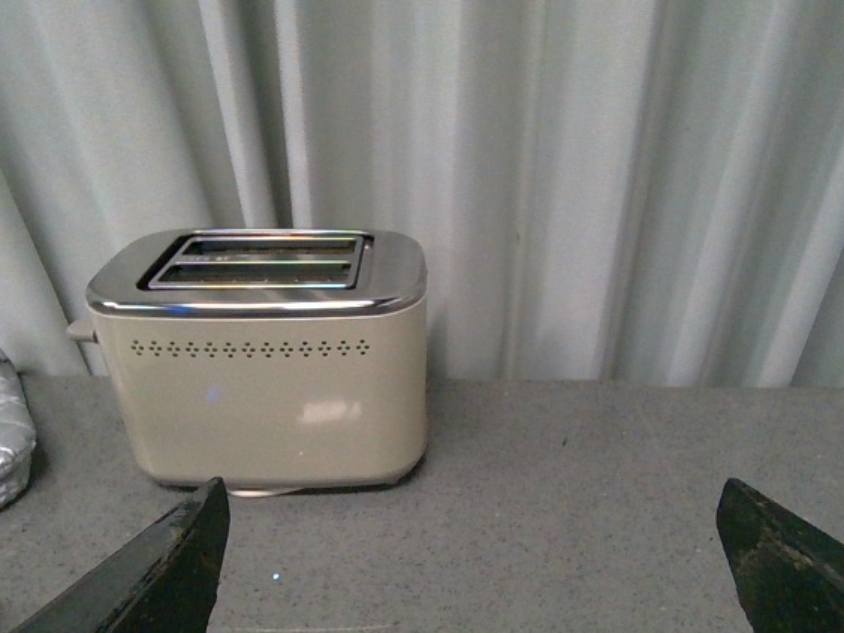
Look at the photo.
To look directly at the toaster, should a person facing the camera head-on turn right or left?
right
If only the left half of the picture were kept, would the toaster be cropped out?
no
